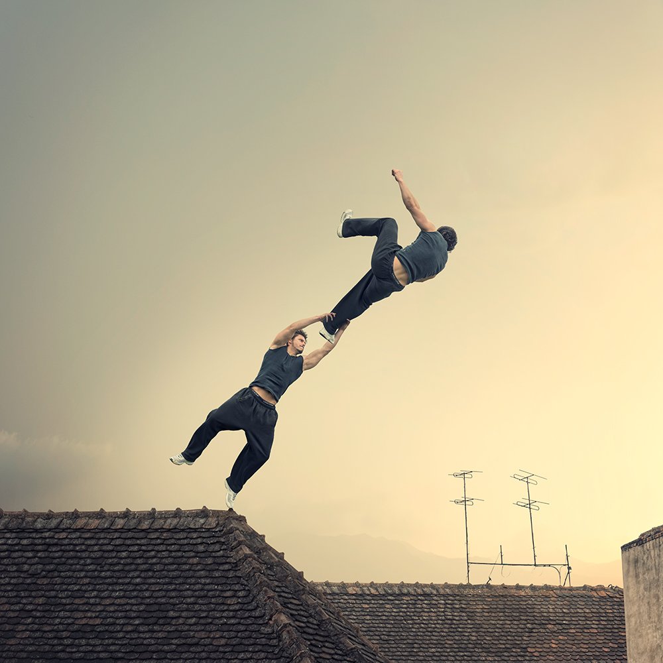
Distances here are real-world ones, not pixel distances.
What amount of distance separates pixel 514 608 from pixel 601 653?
3.28 metres

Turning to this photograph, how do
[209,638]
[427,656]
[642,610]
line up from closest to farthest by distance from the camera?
[209,638] < [642,610] < [427,656]

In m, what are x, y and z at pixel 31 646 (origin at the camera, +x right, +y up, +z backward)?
(-4.94, -5.18, -16.44)

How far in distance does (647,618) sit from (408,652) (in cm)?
779

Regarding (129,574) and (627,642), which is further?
(627,642)

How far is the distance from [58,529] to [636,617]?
40.3 ft

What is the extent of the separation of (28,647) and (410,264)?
8.97 metres

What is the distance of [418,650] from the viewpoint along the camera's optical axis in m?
26.9

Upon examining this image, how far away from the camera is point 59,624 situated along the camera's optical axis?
1686 centimetres

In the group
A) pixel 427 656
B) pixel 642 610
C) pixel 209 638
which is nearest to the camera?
pixel 209 638

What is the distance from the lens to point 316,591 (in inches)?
764

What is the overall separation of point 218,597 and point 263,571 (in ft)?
3.19

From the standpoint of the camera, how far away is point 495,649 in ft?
89.7

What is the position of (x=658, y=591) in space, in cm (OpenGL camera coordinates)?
(677, -538, -2069)

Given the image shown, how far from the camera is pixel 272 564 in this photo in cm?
1852

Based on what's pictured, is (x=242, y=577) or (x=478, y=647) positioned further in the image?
(x=478, y=647)

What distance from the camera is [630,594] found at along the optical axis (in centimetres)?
2188

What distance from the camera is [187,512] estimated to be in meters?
19.2

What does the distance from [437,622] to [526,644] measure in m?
2.60

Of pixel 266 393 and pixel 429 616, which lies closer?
pixel 266 393

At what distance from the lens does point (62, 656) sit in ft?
53.2

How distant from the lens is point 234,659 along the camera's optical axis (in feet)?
52.0

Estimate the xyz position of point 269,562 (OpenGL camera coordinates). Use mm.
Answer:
(-1149, -4284, -18500)
